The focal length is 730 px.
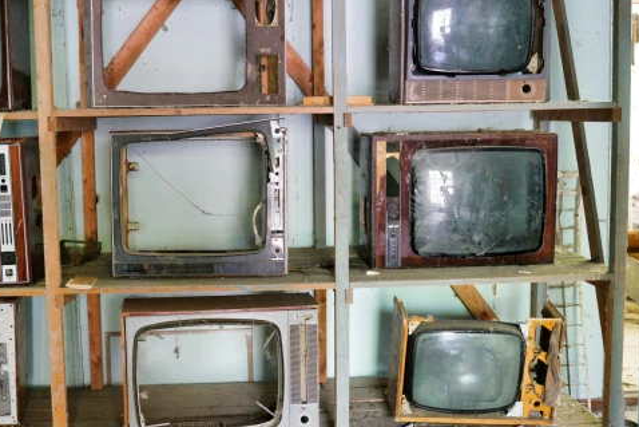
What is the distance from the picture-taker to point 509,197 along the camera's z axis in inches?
96.9

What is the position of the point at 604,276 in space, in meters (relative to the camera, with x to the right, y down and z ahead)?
(0.92, 0.20, 2.46)

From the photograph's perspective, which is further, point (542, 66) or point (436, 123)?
point (436, 123)

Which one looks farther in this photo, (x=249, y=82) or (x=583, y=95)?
(x=583, y=95)

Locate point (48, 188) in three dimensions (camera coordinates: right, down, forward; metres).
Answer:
(-0.83, -0.08, 2.17)

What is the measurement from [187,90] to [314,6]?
0.58 m

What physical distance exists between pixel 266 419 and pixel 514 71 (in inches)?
55.1

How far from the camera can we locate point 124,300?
2.63m

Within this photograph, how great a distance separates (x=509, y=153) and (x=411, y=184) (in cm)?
34

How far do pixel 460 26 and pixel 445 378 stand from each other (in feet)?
3.83

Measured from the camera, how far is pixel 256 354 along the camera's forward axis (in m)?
2.94

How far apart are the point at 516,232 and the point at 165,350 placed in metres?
1.42

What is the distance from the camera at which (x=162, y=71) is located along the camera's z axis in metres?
2.76

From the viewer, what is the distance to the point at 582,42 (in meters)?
2.98

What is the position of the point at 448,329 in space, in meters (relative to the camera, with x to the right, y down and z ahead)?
(0.43, 0.39, 2.49)

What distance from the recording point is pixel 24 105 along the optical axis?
92.6 inches

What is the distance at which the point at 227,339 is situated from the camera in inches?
115

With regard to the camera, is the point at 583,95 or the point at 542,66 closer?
the point at 542,66

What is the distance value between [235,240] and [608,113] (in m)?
1.33

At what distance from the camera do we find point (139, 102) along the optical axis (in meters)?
2.19

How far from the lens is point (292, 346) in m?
2.33
